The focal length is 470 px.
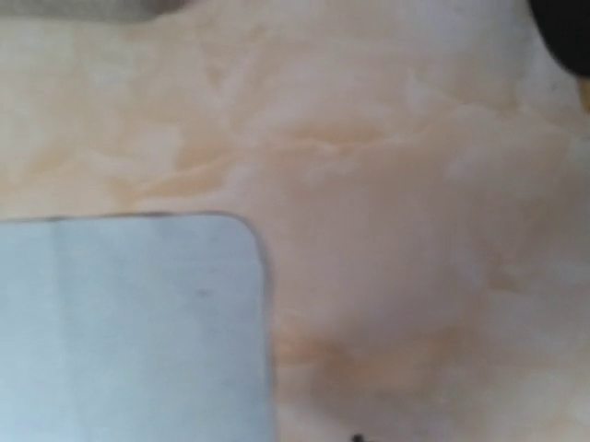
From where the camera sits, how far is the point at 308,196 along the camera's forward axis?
11.0 cm

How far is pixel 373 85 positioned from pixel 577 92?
53mm

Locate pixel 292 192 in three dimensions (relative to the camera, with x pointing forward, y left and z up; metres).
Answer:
(0.110, -0.001, 0.007)

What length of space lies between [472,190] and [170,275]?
0.076 meters

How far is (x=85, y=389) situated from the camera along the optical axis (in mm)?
117

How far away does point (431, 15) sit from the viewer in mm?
105

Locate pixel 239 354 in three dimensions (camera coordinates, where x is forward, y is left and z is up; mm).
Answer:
(115, 13, -33)

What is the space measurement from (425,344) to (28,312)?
0.104 metres

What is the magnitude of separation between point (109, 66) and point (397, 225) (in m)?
0.080

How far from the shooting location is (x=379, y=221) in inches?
4.35

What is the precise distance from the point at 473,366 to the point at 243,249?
66 mm

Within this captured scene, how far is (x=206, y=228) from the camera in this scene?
111mm

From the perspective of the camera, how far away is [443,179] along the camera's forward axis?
10.9 centimetres

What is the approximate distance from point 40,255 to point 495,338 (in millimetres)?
119

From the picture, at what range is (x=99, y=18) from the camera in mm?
106

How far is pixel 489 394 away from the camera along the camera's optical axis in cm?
11.5

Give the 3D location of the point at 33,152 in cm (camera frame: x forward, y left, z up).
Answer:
(11.0, 6.5, 1.8)

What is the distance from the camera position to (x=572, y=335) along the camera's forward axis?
0.113 m
